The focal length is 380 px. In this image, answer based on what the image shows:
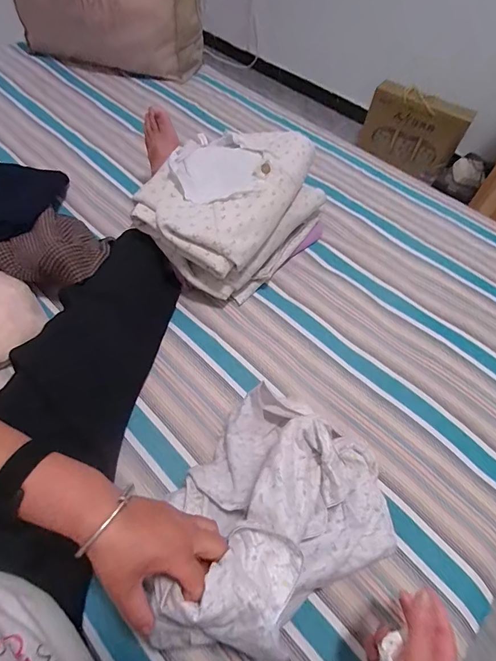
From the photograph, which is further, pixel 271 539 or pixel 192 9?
pixel 192 9

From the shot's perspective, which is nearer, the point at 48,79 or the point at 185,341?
the point at 185,341

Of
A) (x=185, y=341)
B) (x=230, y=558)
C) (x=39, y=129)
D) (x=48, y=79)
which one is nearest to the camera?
(x=230, y=558)

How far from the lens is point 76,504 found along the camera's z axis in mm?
318

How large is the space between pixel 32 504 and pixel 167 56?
4.495 feet

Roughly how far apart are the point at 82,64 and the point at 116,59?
15.0 cm

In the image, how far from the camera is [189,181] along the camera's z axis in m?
0.68

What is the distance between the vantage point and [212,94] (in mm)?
1189

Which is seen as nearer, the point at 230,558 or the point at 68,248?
the point at 230,558

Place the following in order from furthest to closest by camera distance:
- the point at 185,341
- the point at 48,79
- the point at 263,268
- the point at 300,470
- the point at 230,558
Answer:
1. the point at 48,79
2. the point at 263,268
3. the point at 185,341
4. the point at 300,470
5. the point at 230,558

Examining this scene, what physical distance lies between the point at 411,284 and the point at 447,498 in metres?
0.42

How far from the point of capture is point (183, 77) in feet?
4.11

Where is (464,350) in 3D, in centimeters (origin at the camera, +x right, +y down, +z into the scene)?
(38.1, 3.5, 67.2)

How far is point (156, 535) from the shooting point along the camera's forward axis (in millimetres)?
331

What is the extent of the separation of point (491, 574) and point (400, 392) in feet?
0.85

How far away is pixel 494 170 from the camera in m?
1.60

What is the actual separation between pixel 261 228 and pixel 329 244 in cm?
22.8

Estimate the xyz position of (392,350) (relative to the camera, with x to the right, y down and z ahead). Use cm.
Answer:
(25.3, 3.5, 66.7)

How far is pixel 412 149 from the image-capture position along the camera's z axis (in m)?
2.13

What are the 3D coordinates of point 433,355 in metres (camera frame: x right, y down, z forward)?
(0.322, 0.043, 0.663)

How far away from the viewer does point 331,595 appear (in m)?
0.47

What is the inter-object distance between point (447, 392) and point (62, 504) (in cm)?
57.0

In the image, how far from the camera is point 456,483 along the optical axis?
552 millimetres
